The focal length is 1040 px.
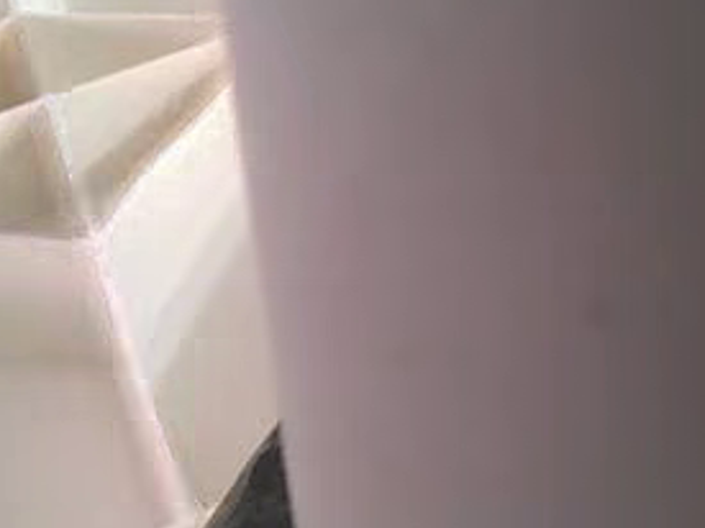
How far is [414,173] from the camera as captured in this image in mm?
52

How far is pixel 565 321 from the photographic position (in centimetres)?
5.0

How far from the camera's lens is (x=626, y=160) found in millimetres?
45

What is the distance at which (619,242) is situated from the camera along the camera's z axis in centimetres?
4.7

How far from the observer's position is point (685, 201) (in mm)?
45

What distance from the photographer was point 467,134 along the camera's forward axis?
0.161 ft

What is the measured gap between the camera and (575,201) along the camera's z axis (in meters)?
0.047

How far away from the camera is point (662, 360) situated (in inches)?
1.90

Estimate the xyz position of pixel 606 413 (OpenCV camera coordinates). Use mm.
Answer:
(13, 7, 50)

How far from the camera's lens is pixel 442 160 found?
50 mm
